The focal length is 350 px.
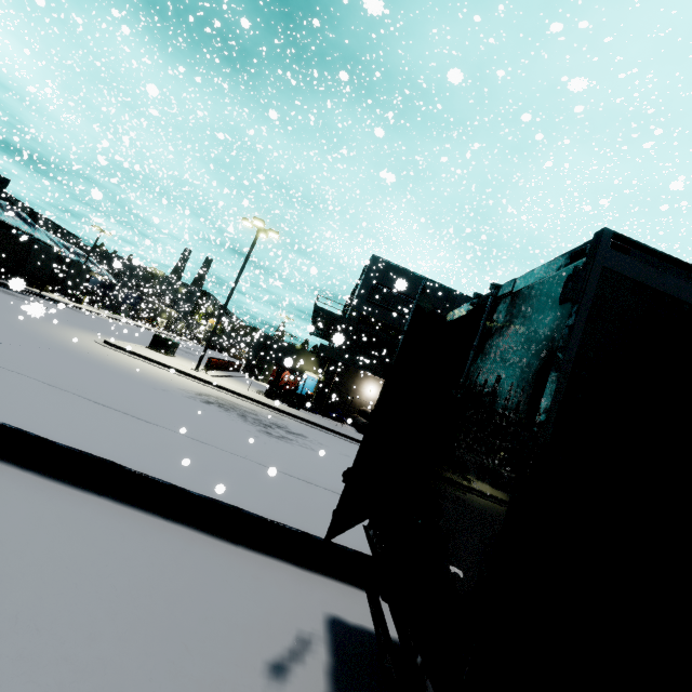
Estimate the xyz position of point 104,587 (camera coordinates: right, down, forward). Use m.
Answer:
(-2.30, 2.30, 3.29)

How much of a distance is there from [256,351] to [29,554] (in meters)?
35.2

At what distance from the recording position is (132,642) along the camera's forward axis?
286 centimetres

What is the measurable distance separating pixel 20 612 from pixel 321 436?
47.5 feet

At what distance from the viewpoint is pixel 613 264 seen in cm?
198

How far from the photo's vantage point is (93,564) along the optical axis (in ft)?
11.5

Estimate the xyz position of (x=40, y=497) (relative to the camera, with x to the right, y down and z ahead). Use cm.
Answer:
(-374, 186, 424)

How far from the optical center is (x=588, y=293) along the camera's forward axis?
1.95 meters

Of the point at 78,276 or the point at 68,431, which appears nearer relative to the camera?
the point at 68,431

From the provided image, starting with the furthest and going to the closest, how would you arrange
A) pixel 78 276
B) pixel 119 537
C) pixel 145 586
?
pixel 78 276 → pixel 119 537 → pixel 145 586

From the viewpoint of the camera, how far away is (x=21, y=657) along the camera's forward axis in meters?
2.43

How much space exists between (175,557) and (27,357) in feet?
30.0

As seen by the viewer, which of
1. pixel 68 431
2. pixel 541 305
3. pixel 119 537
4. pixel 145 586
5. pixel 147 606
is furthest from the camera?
pixel 68 431

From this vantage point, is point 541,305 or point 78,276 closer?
point 541,305

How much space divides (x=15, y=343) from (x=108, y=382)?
3290mm

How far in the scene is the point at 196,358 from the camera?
31.7 meters

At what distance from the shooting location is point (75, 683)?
2.41 meters

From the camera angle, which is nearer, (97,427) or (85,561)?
(85,561)

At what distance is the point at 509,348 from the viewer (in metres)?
2.57

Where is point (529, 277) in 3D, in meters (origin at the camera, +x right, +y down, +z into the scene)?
(1.43, -0.54, 2.70)

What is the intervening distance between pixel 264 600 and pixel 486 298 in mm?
4153

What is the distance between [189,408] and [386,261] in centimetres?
2474

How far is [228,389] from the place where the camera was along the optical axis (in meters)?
18.7
